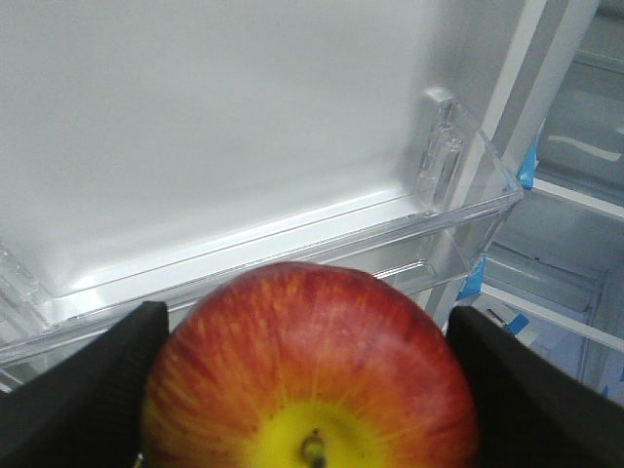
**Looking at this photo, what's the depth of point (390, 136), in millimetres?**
I'd say 270 mm.

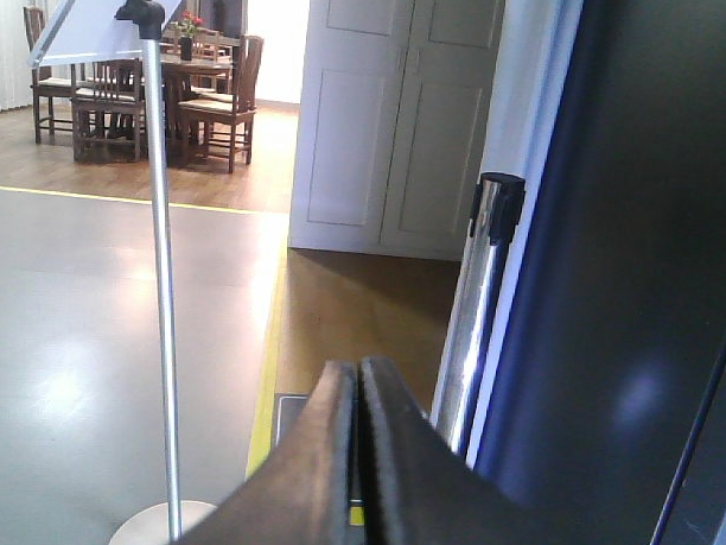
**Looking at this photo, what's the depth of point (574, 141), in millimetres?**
I'd say 1028 mm.

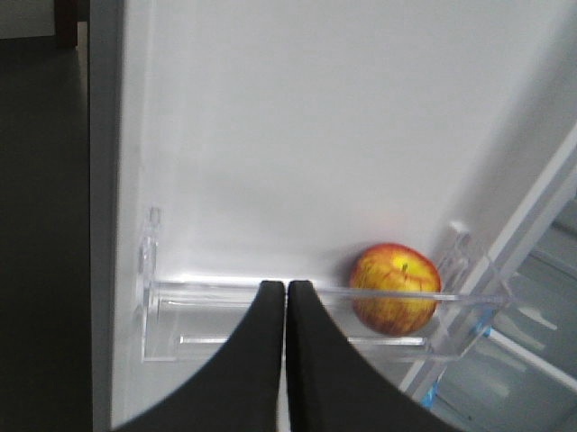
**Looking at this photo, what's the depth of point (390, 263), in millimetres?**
I'd say 379 mm.

